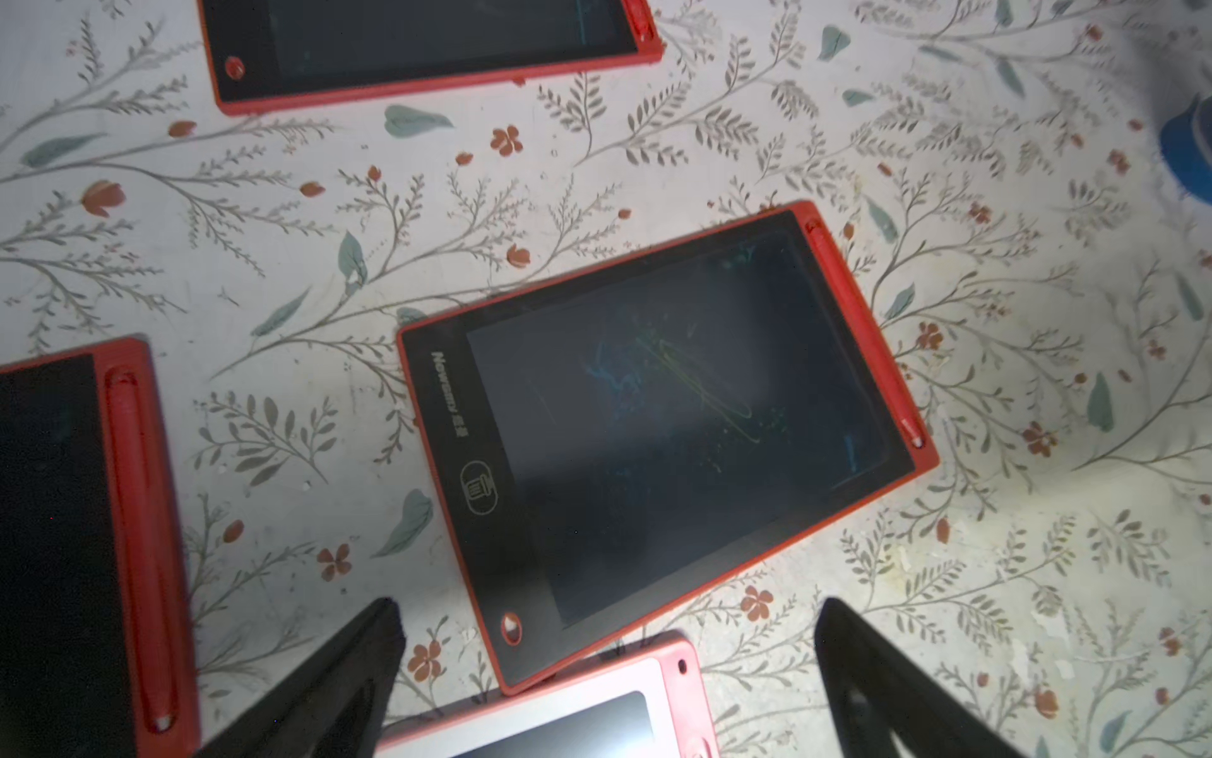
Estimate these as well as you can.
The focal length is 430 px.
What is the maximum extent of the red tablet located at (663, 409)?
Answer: roughly 224 mm
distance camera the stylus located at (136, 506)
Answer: roughly 154 mm
